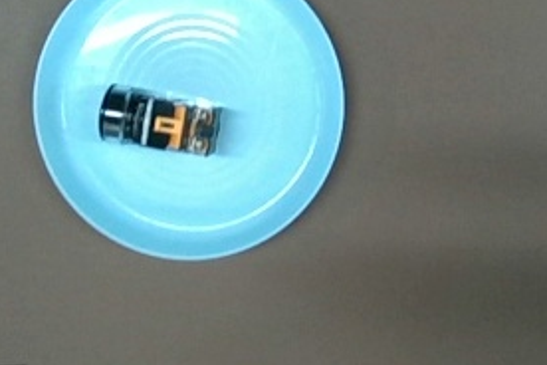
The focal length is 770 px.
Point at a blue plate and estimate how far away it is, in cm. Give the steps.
Location: (183, 22)
Edge pixels: (34, 104), (343, 104)
Size in pixels = 343 - 34 = 309 px
Actual size ≈ 18.5 cm
Depth = focal length × actual size / size in pixels = 770 × 18.5 / 309 = 46.1 cm
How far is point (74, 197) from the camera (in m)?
0.46
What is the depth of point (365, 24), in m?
0.47
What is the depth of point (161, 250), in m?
0.46
